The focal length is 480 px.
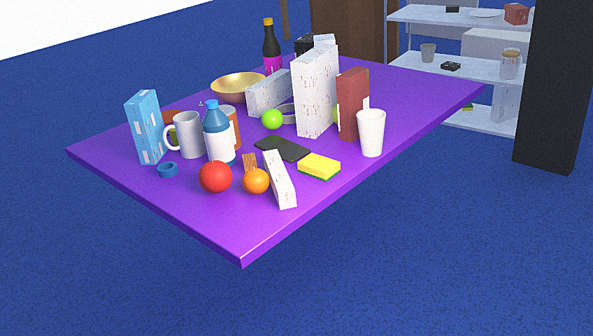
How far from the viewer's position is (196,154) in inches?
49.71

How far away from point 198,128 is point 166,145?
9.8cm

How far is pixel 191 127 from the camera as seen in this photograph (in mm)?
1224

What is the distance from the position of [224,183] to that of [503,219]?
136.1 cm

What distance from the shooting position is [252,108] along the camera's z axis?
143.8 cm

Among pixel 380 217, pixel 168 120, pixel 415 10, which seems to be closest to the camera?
pixel 168 120

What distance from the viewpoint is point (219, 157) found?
1188mm

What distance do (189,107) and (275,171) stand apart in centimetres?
60.4

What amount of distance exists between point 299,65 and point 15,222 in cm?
180.2

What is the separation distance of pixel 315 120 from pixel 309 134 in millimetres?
44

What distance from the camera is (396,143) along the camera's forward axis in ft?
4.041

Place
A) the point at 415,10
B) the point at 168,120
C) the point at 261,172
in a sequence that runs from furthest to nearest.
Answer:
1. the point at 415,10
2. the point at 168,120
3. the point at 261,172

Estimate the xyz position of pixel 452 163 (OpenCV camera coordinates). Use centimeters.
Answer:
(76.9, -2.2, 238.1)

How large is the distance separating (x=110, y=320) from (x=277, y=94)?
0.990 meters

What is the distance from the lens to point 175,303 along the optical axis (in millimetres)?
1745

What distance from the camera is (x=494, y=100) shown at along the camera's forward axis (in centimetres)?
262.4

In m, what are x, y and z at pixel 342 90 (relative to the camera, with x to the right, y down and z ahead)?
(0.113, -0.191, 1.197)

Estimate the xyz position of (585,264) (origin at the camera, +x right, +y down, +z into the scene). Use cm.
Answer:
(102.9, 34.2, 172.2)

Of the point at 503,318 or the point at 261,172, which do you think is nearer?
the point at 261,172

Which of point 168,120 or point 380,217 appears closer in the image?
point 168,120

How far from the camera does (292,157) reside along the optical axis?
1.203 m

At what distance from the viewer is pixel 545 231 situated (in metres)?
1.891
